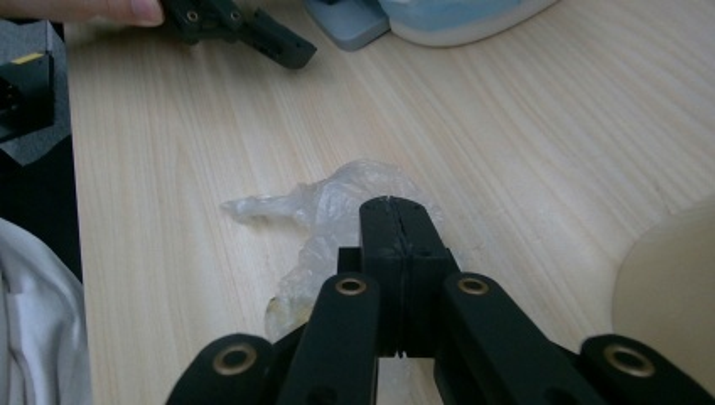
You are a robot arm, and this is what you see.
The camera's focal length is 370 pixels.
**Question:** Please tell me the depth of the point at [311, 144] as seen from the camera. Answer in millimeters.
**Answer:** 219 millimetres

**Question:** Say the depth of the point at [553, 95]. Answer in millimeters.
**Answer:** 215 millimetres

**Question:** Estimate the camera's range to the point at [591, 287]. Answer in millimeters.
**Answer:** 169 millimetres

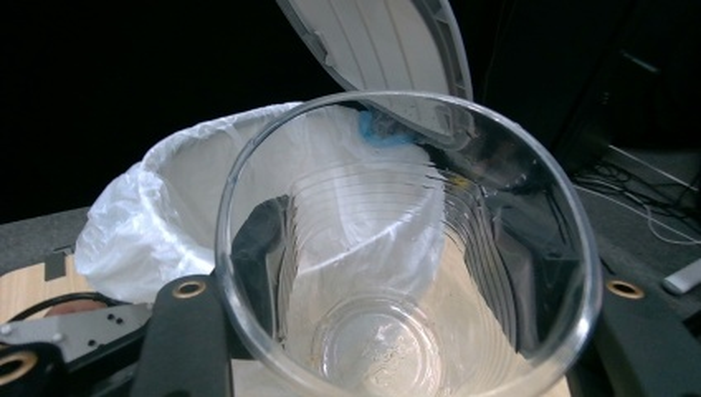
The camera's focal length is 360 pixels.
**Question:** Please tell me the depth of the point at [169, 146] as seen from the camera. Answer in millimeters.
**Answer:** 279 millimetres

**Question:** Say the depth of the point at [567, 22]. Answer in millimeters.
**Answer:** 1294 millimetres

**Question:** Estimate the camera's range to the point at [581, 169]. Answer in millimeters.
**Answer:** 1944 millimetres

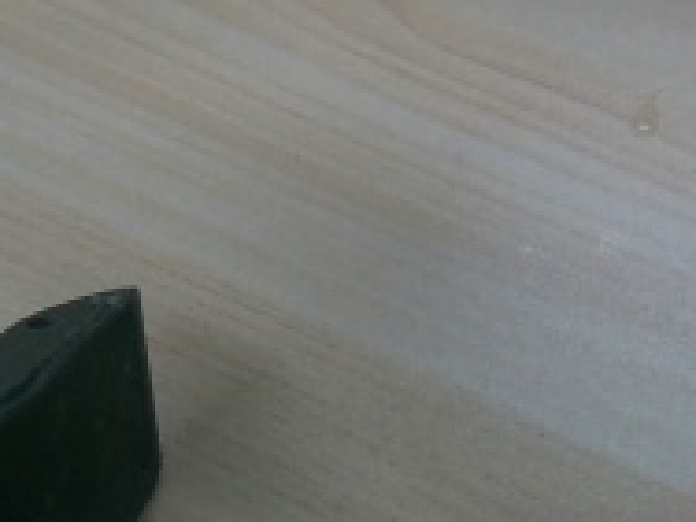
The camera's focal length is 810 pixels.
**Question:** Please tell me the depth of the point at [646, 272] as seen from the camera. Answer in millimeters.
**Answer:** 103 millimetres

**Question:** Say the depth of the point at [53, 16]. Answer in millimeters.
**Answer:** 139 millimetres

**Question:** Estimate the camera's range to the point at [64, 138]. Answer in millimeters.
**Answer:** 127 millimetres

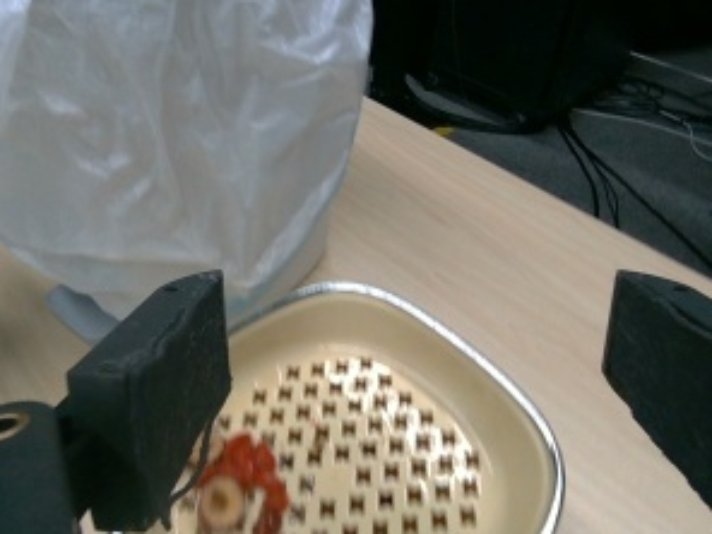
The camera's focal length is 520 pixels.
**Question:** Please tell me the depth of the point at [417, 294] as seen from the camera. Answer in millimeters.
**Answer:** 416 millimetres

**Question:** Say the depth of the point at [463, 1]. Answer in millimeters.
**Answer:** 1626 millimetres

**Question:** Estimate the camera's range to the point at [75, 155]. Answer in millimeters.
**Answer:** 238 millimetres

